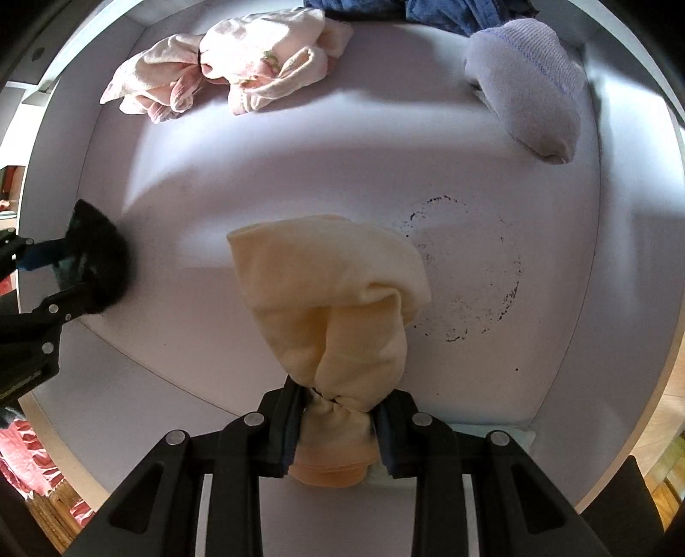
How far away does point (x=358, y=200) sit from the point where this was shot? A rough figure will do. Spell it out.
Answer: five inches
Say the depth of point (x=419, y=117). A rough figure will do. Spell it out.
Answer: four inches
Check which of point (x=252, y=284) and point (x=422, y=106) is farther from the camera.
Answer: point (x=422, y=106)
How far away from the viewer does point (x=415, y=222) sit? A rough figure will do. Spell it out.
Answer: four inches
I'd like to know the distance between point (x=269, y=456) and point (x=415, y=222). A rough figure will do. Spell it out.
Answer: four inches
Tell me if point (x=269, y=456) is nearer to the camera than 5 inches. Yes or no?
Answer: yes
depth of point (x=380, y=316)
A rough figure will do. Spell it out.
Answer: three inches
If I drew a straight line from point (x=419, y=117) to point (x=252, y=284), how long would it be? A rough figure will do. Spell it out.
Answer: four inches
